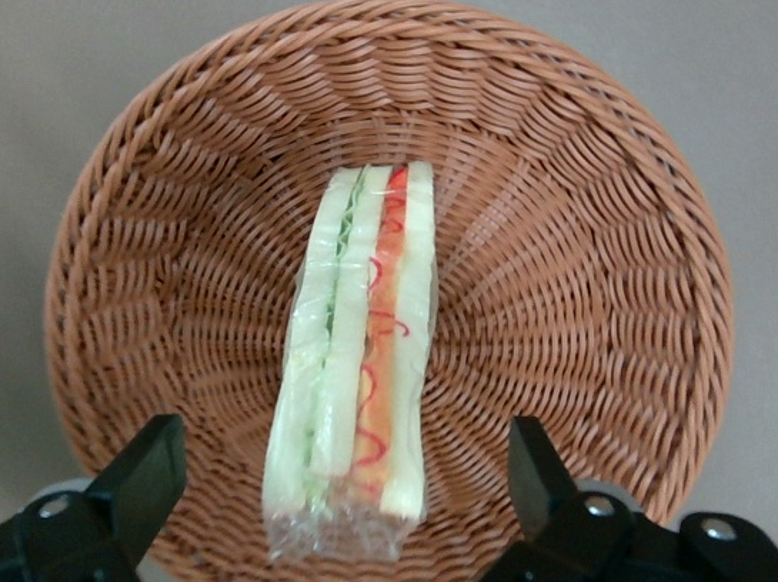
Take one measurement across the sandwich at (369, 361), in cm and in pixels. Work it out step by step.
Real size ≈ 4.9 cm
Opposite edges: (284, 357), (426, 365)
Apparent size = √((426 − 284)² + (365 − 357)²) = 142 px
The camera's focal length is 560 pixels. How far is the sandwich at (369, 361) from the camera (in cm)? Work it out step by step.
Depth = focal length × real size ÷ apparent size = 560 × 4.9 ÷ 142 = 19.3 cm
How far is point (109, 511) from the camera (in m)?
0.112
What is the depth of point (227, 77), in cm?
22.2
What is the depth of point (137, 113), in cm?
22.0
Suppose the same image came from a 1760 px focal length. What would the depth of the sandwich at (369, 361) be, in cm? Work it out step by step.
Depth = focal length × real size ÷ apparent size = 1760 × 4.9 ÷ 142 = 60.7 cm
